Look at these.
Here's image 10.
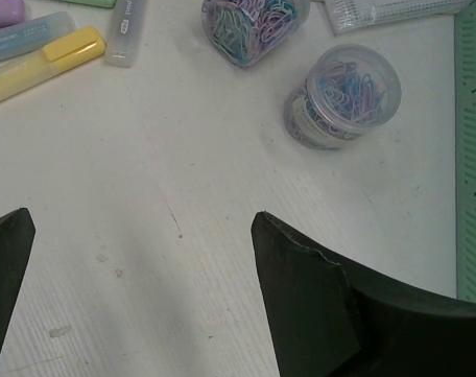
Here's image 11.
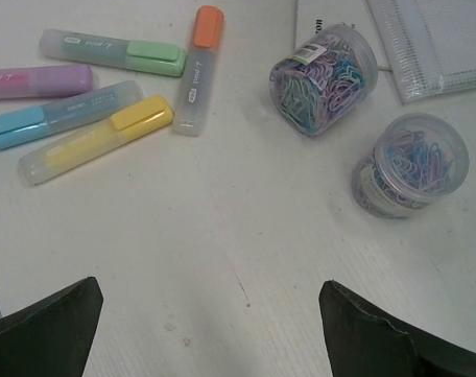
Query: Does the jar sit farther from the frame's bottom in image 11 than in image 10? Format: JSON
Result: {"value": "no"}
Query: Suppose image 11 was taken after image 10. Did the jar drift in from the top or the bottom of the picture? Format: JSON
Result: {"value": "the top"}
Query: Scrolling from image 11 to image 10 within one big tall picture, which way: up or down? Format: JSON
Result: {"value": "down"}
